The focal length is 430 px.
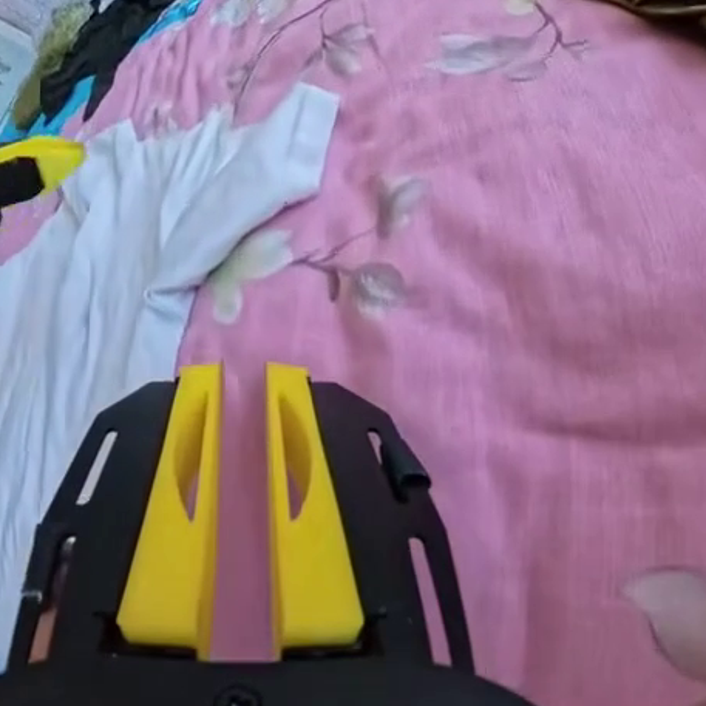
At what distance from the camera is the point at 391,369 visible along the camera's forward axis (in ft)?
0.489

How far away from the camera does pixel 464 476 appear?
129mm

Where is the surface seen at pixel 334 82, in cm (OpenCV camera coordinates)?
(-0.3, -15.6, 22.7)

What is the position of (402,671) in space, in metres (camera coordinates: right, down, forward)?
(0.009, 0.041, 0.049)

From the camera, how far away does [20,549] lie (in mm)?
231

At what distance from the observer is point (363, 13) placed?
23.2 cm

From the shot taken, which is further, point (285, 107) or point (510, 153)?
point (285, 107)

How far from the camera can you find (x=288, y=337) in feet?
0.571

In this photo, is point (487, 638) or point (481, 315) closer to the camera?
point (487, 638)

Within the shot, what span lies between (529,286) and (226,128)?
0.774 ft

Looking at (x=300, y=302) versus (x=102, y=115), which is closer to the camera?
(x=300, y=302)

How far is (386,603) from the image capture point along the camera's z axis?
6.3 centimetres

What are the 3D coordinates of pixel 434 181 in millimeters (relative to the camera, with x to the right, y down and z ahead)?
(35, -67, 168)

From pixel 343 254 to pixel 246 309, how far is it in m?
0.051

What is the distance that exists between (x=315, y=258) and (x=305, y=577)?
141 mm

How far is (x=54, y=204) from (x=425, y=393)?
0.531 m

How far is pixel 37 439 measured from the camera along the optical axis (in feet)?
0.872

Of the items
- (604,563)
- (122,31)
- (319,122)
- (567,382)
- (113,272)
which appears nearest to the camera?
(604,563)

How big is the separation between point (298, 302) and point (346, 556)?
0.123 meters

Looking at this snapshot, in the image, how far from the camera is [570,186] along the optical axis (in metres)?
0.141

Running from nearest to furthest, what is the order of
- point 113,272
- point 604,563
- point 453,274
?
1. point 604,563
2. point 453,274
3. point 113,272

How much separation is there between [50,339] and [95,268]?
78 mm

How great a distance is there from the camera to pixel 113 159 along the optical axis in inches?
13.65
